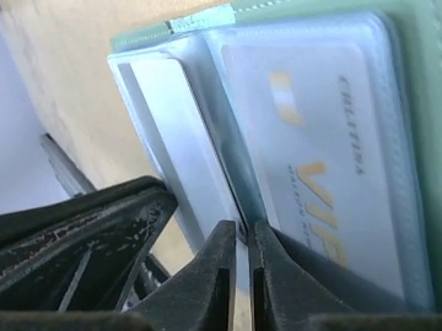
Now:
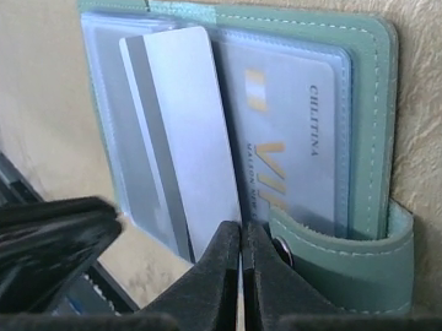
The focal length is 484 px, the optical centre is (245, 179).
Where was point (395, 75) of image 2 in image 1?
moved
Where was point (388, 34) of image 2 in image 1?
moved
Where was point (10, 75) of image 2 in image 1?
[76, 98]
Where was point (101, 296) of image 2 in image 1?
hidden
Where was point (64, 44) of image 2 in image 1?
hidden
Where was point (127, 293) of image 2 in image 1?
out of view
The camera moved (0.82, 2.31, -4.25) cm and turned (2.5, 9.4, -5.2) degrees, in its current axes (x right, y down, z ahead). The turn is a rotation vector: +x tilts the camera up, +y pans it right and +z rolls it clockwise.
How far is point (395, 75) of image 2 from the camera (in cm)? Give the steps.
In image 1: it moved, so can't triangulate
Depth by eye ~ 9.8 cm
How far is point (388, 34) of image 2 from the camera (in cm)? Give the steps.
In image 1: it moved, so can't triangulate
Depth by eye ~ 9.4 cm
